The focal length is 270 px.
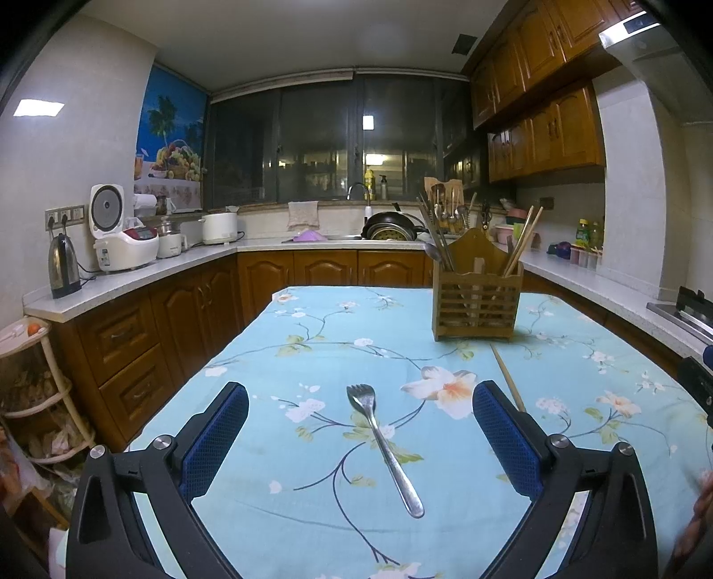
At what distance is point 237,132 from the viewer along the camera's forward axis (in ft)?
6.113

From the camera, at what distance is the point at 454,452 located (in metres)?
0.205

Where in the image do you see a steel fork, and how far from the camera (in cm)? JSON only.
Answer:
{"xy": [384, 448], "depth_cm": 21.5}

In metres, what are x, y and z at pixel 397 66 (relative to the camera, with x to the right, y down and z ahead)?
(0.273, -1.770, 1.526)

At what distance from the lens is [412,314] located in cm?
51.1

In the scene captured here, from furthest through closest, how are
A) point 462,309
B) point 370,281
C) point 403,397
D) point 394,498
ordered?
point 370,281 → point 462,309 → point 403,397 → point 394,498

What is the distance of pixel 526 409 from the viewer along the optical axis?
24.3 cm

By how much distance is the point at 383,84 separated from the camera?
1.619 m

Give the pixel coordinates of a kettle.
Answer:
[63, 266]

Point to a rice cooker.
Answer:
(123, 241)

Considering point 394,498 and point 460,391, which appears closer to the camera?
point 394,498

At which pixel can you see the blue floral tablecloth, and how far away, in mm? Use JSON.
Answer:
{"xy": [312, 512], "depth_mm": 154}

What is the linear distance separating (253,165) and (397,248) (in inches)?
57.84

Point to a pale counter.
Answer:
(134,276)

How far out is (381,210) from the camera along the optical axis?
1.769m

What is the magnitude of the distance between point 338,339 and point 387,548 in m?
0.313

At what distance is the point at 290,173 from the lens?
76.39 inches

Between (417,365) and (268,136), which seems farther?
(268,136)

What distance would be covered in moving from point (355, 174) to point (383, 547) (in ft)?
6.723

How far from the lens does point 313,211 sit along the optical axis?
184.8 centimetres

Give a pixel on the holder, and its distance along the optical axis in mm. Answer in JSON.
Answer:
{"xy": [477, 307], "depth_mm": 400}

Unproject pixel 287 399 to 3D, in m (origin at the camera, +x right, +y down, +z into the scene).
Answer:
(-0.077, 0.099, 0.281)

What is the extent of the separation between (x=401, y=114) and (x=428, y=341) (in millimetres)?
1920
